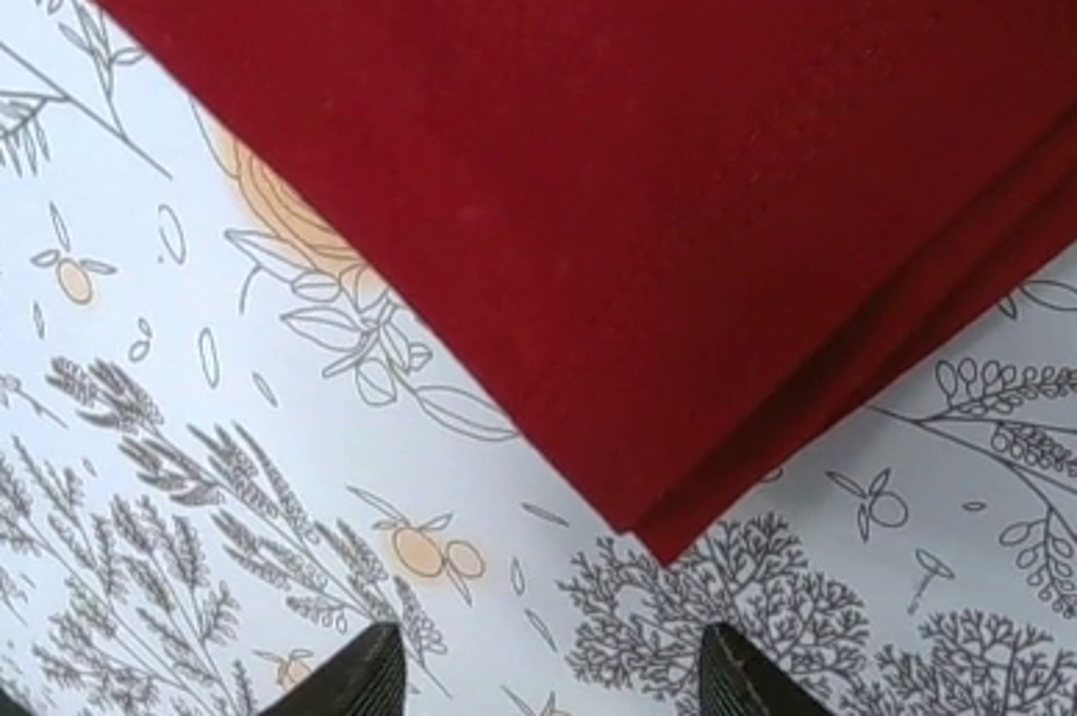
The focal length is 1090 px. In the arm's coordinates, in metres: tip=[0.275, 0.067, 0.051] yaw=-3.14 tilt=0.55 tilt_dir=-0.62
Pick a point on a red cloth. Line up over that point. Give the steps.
Red cloth: at (698, 120)
Where the gripper would land: (625, 550)
Error right in the image ~ 0.005 m
Error up in the image ~ 0.064 m
Image right, in the arm's axes = (cos(yaw), sin(yaw)) = (cos(-3.14), sin(-3.14)) = (-1.000, -0.002)
Image up, in the arm's axes = (-sin(yaw), cos(yaw)) = (0.002, -1.000)
Move = error right * image right + error up * image up = 0.005 * (-1.000, -0.002) + 0.064 * (0.002, -1.000) = (-0.005, -0.064) m
Goal = tip + move = (0.275, 0.067) + (-0.005, -0.064) = (0.270, 0.003) m
Length of the move = sqrt((-0.005)**2 + (-0.064)**2) = 0.064 m
Lined up to begin with (within 0.02 m)? 0.064 >= 0.02, so no
